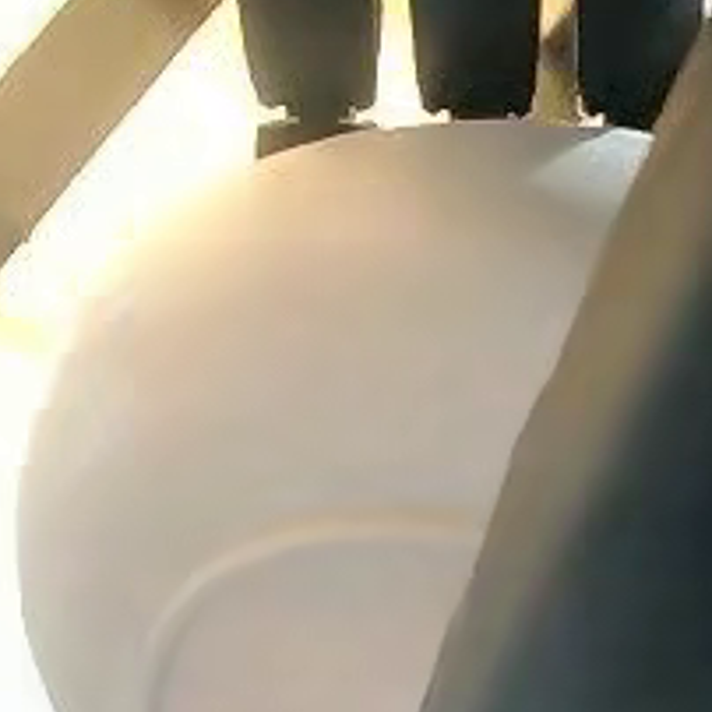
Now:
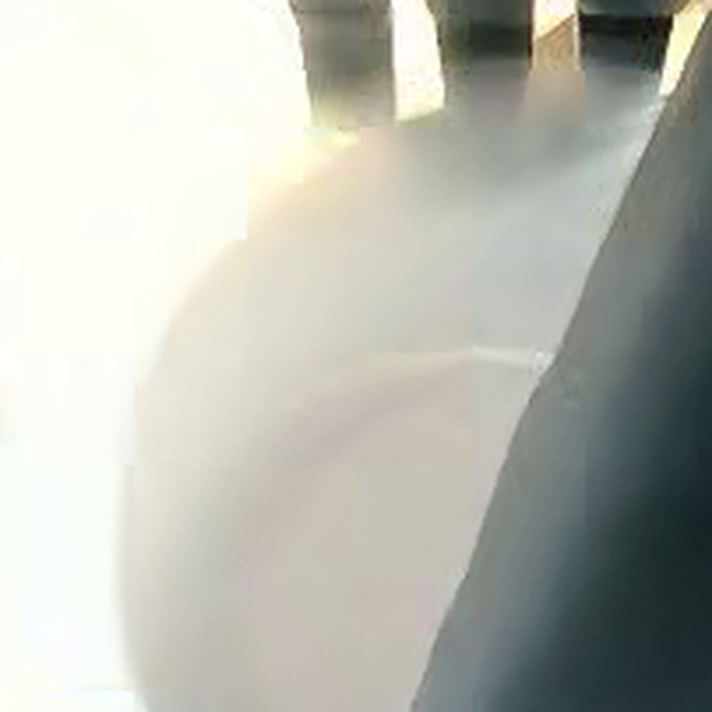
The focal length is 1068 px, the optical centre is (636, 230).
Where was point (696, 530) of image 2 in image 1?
on the gripper
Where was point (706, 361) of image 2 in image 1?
on the gripper
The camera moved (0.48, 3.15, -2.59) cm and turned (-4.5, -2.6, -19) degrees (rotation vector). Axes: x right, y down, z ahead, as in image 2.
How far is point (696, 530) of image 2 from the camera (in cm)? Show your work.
In image 1: it moves with the camera, so can't triangulate
Estimated depth ≈ 6.1 cm
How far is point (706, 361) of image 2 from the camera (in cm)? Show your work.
In image 1: it moves with the camera, so can't triangulate
Estimated depth ≈ 5.8 cm
